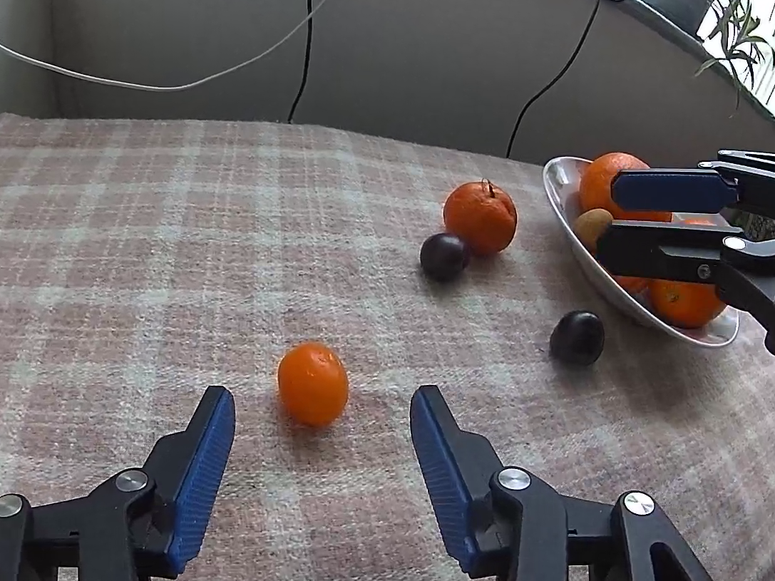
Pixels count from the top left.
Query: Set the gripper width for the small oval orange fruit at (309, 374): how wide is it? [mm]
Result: About 24 millimetres.
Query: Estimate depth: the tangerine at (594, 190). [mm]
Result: About 245 millimetres.
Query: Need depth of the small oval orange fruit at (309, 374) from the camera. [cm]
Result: About 14.5 centimetres.
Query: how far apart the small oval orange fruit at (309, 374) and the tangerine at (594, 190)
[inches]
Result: About 9.0 inches.
